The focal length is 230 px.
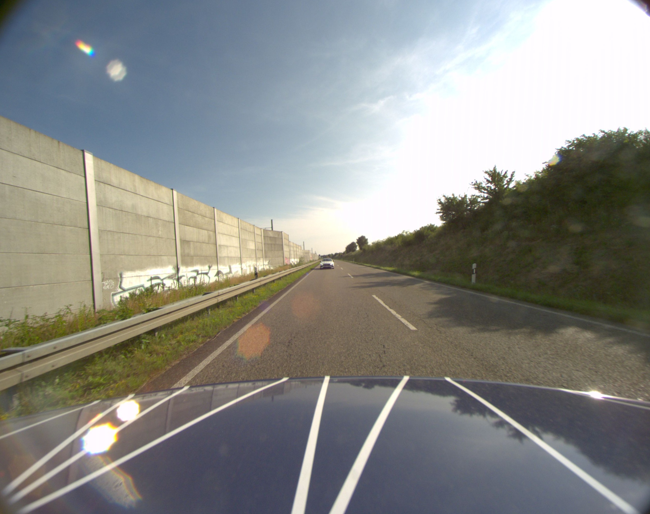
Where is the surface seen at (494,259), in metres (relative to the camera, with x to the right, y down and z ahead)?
(10.28, 0.16, 14.07)

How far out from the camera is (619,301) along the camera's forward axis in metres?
6.90

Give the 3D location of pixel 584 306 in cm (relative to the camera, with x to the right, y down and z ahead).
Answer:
(820, 156, 729)

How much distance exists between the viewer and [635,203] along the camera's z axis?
9.36 m

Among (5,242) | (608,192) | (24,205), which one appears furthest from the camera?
(608,192)

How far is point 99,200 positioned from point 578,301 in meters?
18.3

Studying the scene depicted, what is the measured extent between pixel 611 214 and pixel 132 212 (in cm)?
2235

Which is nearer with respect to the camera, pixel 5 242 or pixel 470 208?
pixel 5 242

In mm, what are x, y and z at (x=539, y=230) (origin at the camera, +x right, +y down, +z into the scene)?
(12223, -1517, 13178)

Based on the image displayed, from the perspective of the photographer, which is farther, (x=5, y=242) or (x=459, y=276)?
(x=459, y=276)

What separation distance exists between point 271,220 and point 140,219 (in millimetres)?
28201

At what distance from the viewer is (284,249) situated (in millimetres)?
36870

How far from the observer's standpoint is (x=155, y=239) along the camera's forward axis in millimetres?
12635

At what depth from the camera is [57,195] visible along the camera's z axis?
27.0 ft

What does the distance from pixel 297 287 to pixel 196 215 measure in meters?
9.54

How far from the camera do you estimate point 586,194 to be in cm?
1151

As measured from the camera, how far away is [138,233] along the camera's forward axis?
11.5 metres

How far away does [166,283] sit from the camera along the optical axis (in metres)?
13.2

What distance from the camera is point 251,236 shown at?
91.1ft

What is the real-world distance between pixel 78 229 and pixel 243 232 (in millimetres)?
16443

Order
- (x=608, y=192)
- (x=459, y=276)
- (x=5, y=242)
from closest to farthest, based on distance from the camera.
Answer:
(x=5, y=242) < (x=608, y=192) < (x=459, y=276)

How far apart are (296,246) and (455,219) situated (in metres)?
44.4

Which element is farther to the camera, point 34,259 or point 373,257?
point 373,257
